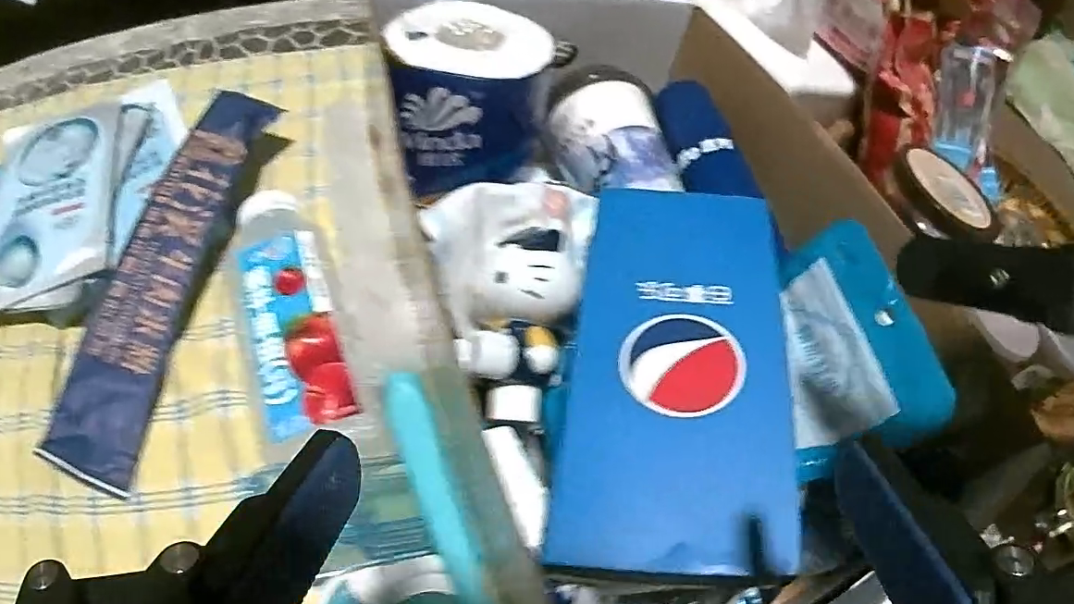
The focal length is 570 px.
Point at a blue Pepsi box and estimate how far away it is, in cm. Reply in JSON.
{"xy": [675, 468], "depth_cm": 16.8}
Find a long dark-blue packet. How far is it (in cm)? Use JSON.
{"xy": [208, 163], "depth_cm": 28.7}
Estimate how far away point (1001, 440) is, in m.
0.24
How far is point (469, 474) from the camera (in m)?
0.17
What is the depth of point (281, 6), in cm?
48.1
